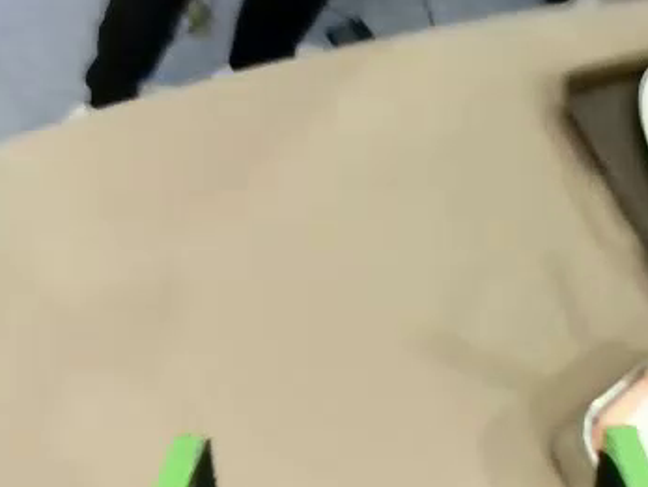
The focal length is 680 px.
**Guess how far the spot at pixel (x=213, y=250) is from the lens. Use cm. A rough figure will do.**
approximately 46 cm

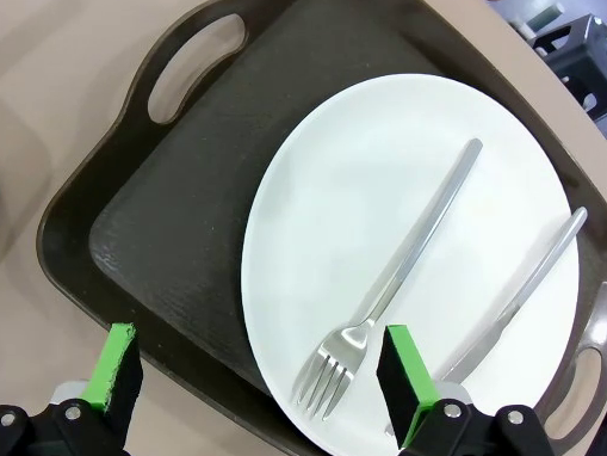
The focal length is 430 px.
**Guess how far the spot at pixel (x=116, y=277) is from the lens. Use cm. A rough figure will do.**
approximately 22 cm

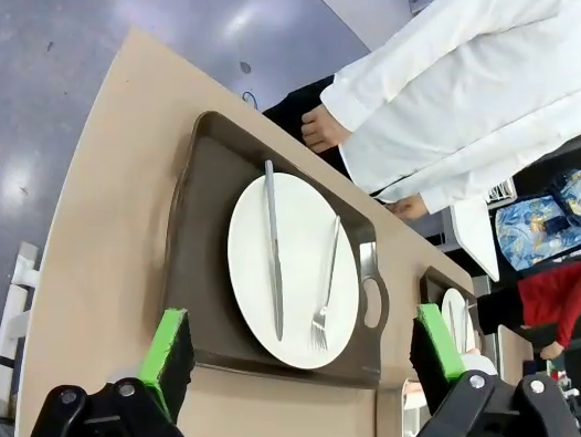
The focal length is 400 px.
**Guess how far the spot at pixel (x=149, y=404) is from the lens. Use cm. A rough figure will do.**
approximately 9 cm

